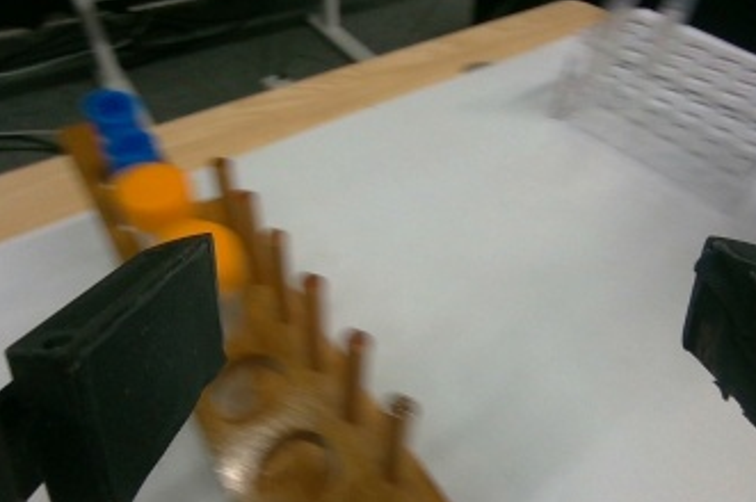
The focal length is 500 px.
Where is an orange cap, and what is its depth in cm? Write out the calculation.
Pixel: (151, 190)
Edges: (122, 208), (185, 182)
Apparent size = sqrt((185 - 122)**2 + (208 - 182)**2) = 68 px
Actual size ~ 1.9 cm
Depth = focal length * actual size / apparent size = 500 * 1.9 / 68 = 14.0 cm
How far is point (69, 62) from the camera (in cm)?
157.3
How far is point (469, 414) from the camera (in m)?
0.236
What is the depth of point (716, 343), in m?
0.081
